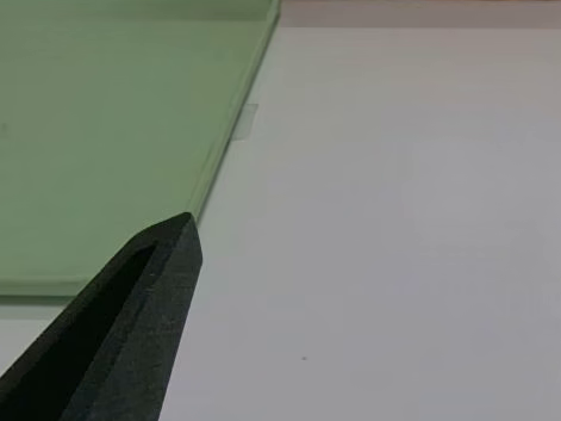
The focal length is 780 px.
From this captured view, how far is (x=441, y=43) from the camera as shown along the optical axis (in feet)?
1.33

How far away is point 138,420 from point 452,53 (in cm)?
33.2

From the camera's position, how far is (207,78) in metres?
0.39

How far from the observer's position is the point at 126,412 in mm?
93

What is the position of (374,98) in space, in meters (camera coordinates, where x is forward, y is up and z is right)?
(0.365, 0.052, 0.045)

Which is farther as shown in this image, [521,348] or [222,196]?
[222,196]

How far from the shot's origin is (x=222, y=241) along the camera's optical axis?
293 millimetres

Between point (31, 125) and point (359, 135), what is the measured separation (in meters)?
0.14

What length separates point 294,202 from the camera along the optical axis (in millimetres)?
307

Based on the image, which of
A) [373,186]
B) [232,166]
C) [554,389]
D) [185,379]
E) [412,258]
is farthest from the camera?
[232,166]

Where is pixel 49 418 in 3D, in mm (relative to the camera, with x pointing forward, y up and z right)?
(89, -23, -25)

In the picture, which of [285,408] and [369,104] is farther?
[369,104]

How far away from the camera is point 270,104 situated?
1.214ft

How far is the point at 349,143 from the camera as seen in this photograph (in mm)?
336

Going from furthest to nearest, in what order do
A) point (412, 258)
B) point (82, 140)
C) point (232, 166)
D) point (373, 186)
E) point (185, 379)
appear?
point (82, 140) → point (232, 166) → point (373, 186) → point (412, 258) → point (185, 379)

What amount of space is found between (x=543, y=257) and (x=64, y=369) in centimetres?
21.0

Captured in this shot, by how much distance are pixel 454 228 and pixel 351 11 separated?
0.659ft

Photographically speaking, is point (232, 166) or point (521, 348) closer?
point (521, 348)

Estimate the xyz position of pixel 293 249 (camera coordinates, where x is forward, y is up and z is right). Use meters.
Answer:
(0.285, -0.014, 0.006)

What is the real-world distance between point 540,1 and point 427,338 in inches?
10.77

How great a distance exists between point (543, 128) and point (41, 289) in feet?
0.69

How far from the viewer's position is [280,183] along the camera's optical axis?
1.045 feet

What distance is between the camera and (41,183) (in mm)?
333
